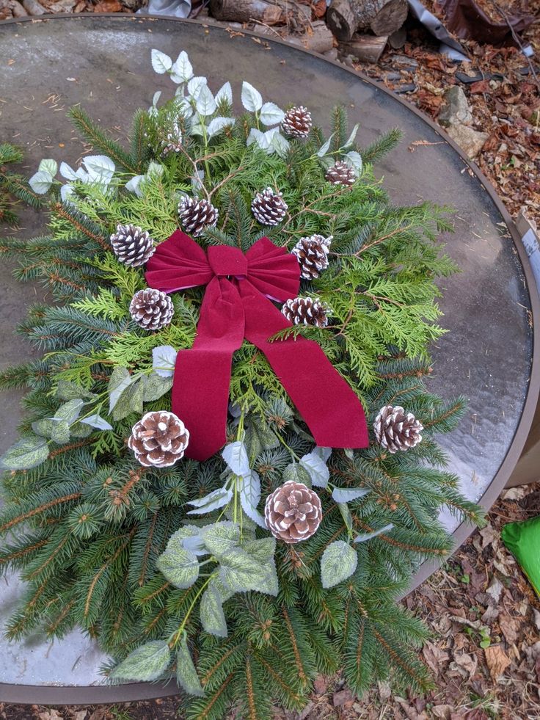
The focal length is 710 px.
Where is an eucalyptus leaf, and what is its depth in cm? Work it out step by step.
Pixel: (144, 663)
Endpoints: (113, 679), (169, 649)
Apparent span = √((169 - 113)² + (679 - 649)²) = 64 px
True span ≈ 6.6 cm
Distance = focal length × true span / apparent span = 710 × 6.6 / 64 = 73.2 cm
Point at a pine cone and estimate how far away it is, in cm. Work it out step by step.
Pixel: (293, 512)
Endpoints: (287, 542), (298, 482)
Apparent span = √((298 - 287)² + (542 - 482)²) = 61 px
True span ≈ 6.6 cm
Distance = focal length × true span / apparent span = 710 × 6.6 / 61 = 76.8 cm
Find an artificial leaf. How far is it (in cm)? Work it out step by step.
Pixel: (187, 671)
Endpoints: (180, 641), (194, 695)
Apparent span = √((194 - 180)² + (695 - 641)²) = 56 px
True span ≈ 5.8 cm
Distance = focal length × true span / apparent span = 710 × 5.8 / 56 = 73.5 cm
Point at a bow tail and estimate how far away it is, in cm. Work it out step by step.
Pixel: (209, 370)
Endpoints: (194, 458), (224, 279)
Apparent span = √((224 - 194)² + (458 - 279)²) = 181 px
True span ≈ 21.8 cm
Distance = focal length × true span / apparent span = 710 × 21.8 / 181 = 85.5 cm
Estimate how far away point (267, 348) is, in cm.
88.8
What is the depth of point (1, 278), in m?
1.074
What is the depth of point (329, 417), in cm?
86.8
